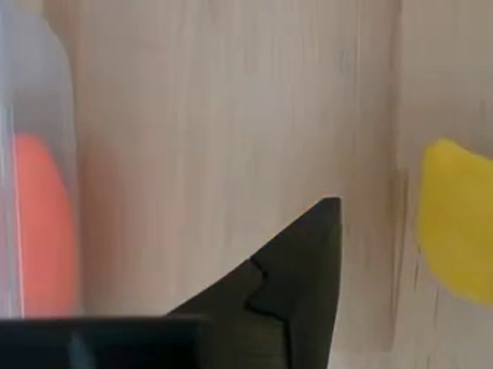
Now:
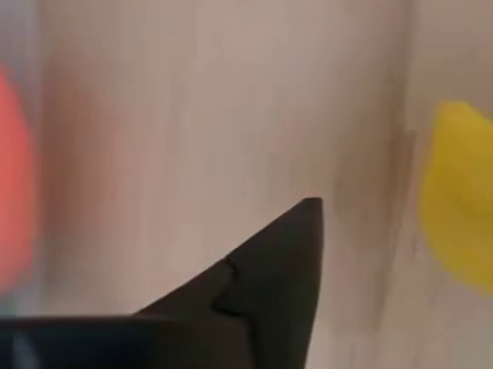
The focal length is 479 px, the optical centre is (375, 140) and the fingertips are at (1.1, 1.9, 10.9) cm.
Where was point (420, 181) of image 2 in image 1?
[417, 214]
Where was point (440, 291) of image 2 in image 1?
[443, 310]
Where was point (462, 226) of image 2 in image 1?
[456, 251]
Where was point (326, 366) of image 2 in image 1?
out of view
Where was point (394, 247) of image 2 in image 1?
[399, 274]
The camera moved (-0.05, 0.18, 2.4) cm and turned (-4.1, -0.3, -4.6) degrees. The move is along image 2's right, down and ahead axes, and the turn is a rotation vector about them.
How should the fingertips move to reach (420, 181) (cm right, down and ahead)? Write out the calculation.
Same point in image 1: (417, 214)
Lens distortion: small
Without the rotation = (417, 214) rotated by (4.1, 0.3, 4.6) degrees = (414, 182)
Shift in x = 414 − 420 = -6 px, too small to triangulate
Estimated depth ≈ 16.4 cm
Right of the camera = (x − centre x) × depth ÷ focal length = (420 − 375) × 16.4 ÷ 479 = 1.5 cm
Down from the camera = (y − centre y) × depth ÷ focal length = (181 − 140) × 16.4 ÷ 479 = 1.4 cm
Offset = (right, down, depth) − fingertips = (1.5, 1.4, 16.4) − (1.1, 1.9, 10.9) = (0.4, -0.5, 5.5) cm
Is that point where the fingertips would close? no
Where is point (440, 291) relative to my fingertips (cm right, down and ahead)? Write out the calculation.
Same point in image 1: (443, 310)
Lens distortion: small
Without the rotation = (443, 310) rotated by (4.1, 0.3, 4.6) degrees = (432, 277)
Shift in y = 277 − 291 = -14 px
Pixels from centre = 277 − 140 = 137 px
Depth = (focal length × move down − pixels from centre × move ahead) ÷ shift = (479 × 0.18 − 137 × 2.4) ÷ (-14) = (86.22 − 328.8) ÷ (-14) = -242.58 ÷ (-14) = 17.3 cm
Right of the camera = (x − centre x) × depth ÷ focal length = (440 − 375) × 17.3 ÷ 479 = 2.3 cm
Down from the camera = (y − centre y) × depth ÷ focal length = (291 − 140) × 17.3 ÷ 479 = 5.5 cm
Offset = (right, down, depth) − fingertips = (2.3, 5.5, 17.3) − (1.1, 1.9, 10.9) = (1.2, 3.6, 6.4) cm
Is that point where the fingertips would close? no
